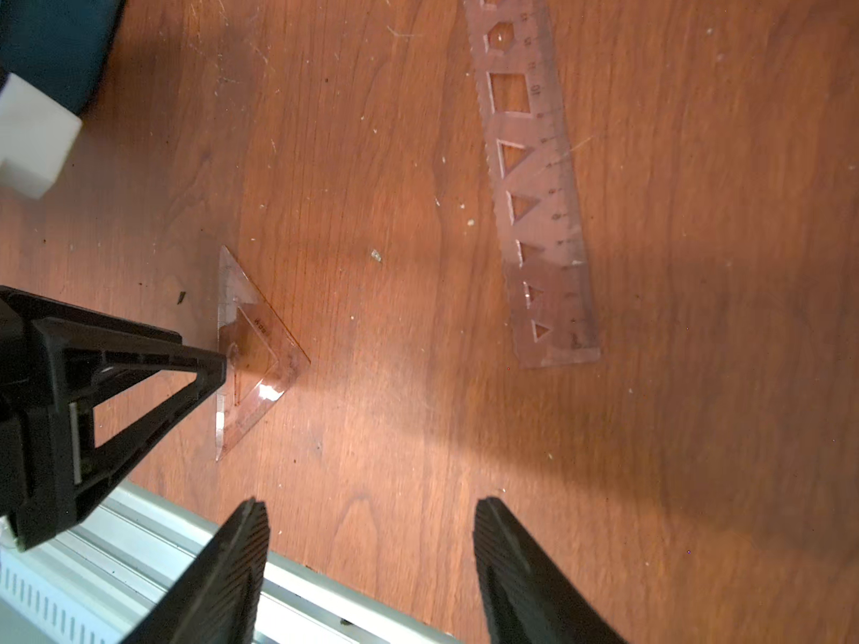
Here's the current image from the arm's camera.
[request] how to center the jaws on the long stencil ruler near column 509, row 25? left or right, up or down, how much
I need it in centimetres.
[reply] right: 5.5, up: 12.3
[request] How far forward is the long stencil ruler near column 509, row 25, measured from the fingertips along where the gripper points in centimetres?
[reply] 12.7
